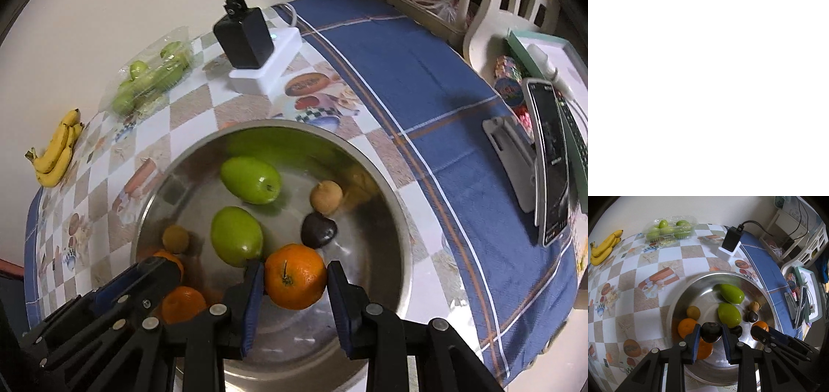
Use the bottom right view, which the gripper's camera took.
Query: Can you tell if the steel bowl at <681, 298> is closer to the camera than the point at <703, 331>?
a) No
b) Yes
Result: a
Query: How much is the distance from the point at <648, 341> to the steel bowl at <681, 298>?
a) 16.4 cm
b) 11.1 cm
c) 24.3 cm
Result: b
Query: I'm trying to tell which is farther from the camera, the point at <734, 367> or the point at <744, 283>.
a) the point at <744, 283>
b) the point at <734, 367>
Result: a
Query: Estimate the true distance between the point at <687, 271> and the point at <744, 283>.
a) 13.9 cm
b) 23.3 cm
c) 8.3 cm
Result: a
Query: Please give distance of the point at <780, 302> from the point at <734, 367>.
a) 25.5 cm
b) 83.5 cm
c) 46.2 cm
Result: a
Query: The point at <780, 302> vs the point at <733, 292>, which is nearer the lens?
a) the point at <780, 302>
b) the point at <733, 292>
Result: b
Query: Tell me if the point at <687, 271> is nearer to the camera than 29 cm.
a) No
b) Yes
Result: b
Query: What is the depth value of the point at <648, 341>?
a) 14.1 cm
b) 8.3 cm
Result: a
